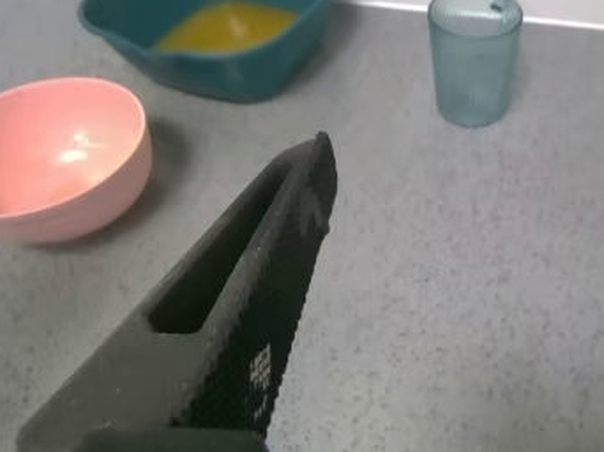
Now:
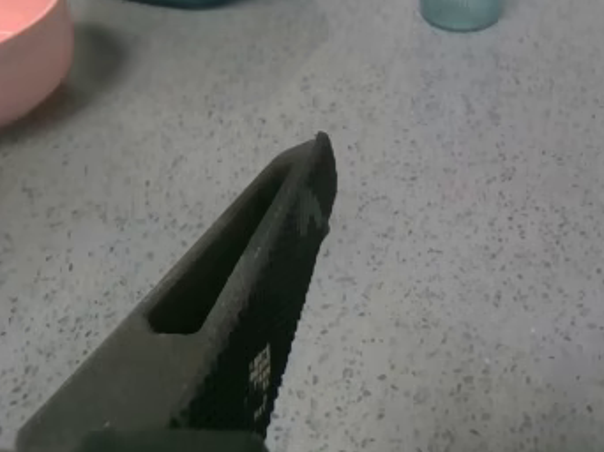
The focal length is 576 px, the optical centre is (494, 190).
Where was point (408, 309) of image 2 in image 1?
[420, 402]
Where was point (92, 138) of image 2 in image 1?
[169, 237]
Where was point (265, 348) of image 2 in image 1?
on the gripper
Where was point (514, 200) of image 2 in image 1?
[508, 301]
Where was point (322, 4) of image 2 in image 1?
[352, 96]
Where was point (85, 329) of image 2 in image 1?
hidden
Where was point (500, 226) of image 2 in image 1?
[496, 326]
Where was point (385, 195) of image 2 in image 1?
[404, 295]
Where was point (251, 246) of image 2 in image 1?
on the gripper
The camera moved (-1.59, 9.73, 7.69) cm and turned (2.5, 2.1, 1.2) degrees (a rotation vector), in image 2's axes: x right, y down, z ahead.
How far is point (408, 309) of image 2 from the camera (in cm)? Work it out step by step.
In image 1: (420, 402)
Lens distortion: small
With the camera's turn undone = (420, 402) rotated by (-2.5, -2.1, -1.2) degrees = (402, 434)
Disparity in y = 434 - 309 = 125 px
Pixels from centre = 434 - 190 = 244 px
Depth = (focal length * move down - pixels from centre * move ahead) / disparity = (576 * 9.73 - 244 * 7.69) / 125 = (5604.48 - 1876.36) / 125 = 3728.12 / 125 = 29.8 cm
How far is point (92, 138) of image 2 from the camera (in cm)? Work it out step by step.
In image 1: (169, 237)
Lens distortion: small
With the camera's turn undone = (169, 237) rotated by (-2.5, -2.1, -1.2) degrees = (140, 271)
Disparity in y = 271 - 138 = 133 px
Pixels from centre = 271 - 190 = 81 px
Depth = (focal length * move down - pixels from centre * move ahead) / disparity = (576 * 9.73 - 81 * 7.69) / 133 = (5604.48 - 622.89) / 133 = 4981.59 / 133 = 37.5 cm
